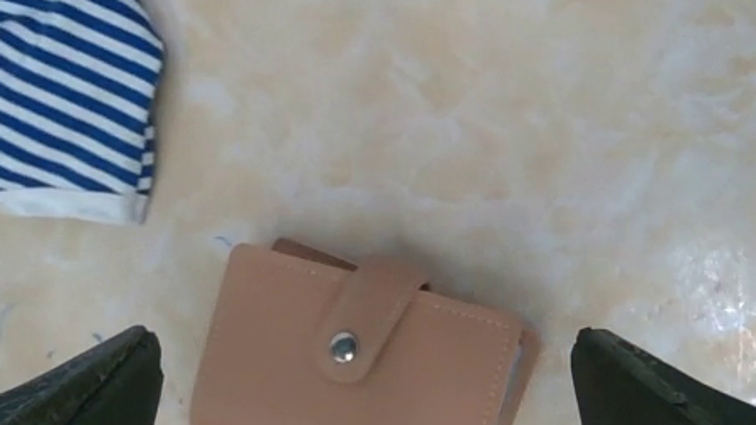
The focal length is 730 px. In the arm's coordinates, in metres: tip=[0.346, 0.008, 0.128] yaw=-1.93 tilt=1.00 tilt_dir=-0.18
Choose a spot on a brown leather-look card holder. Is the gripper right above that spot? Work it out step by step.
Brown leather-look card holder: pixel (360, 383)
Going straight down, the gripper lands at: (449, 333)
Error right in the image ≈ -0.030 m
Error up in the image ≈ -0.018 m
Image right, in the arm's axes = (cos(yaw), sin(yaw)) = (cos(-1.93), sin(-1.93)) = (-0.352, -0.936)
Image up, in the arm's axes = (-sin(yaw), cos(yaw)) = (0.936, -0.352)
Move = error right * image right + error up * image up = -0.030 * (-0.352, -0.936) + (-0.018) * (0.936, -0.352) = (-0.006, 0.034) m
Goal = tip + move = (0.346, 0.008) + (-0.006, 0.034) = (0.340, 0.042) m
Length of the move = sqrt((-0.006)^2 + 0.034^2) = 0.035 m
Lined up (within 0.02 m)? 0.035 >= 0.02, so no
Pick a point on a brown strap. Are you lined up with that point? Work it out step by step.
Brown strap: pixel (385, 283)
Going straight down, the gripper lands at: (449, 333)
Error right in the image ≈ -0.021 m
Error up in the image ≈ 0.017 m
Image right, in the arm's axes = (cos(yaw), sin(yaw)) = (cos(-1.93), sin(-1.93)) = (-0.352, -0.936)
Image up, in the arm's axes = (-sin(yaw), cos(yaw)) = (0.936, -0.352)
Move = error right * image right + error up * image up = -0.021 * (-0.352, -0.936) + 0.017 * (0.936, -0.352) = (0.023, 0.014) m
Goal = tip + move = (0.346, 0.008) + (0.023, 0.014) = (0.369, 0.022) m
Length of the move = sqrt(0.023^2 + 0.014^2) = 0.027 m
Lined up (within 0.02 m)? 0.027 >= 0.02, so no
